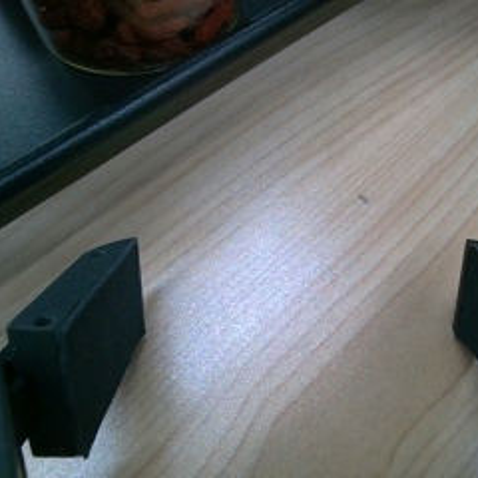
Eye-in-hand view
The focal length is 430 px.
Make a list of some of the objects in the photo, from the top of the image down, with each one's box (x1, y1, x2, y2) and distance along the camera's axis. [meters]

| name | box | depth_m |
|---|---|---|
| clear container | [22, 0, 239, 74] | 0.121 |
| dried red berry | [116, 22, 137, 44] | 0.119 |
| dried red berry | [52, 30, 74, 54] | 0.127 |
| dried red berry | [72, 30, 94, 60] | 0.125 |
| dried red berry | [92, 38, 141, 68] | 0.125 |
| dried red berry | [159, 38, 193, 58] | 0.123 |

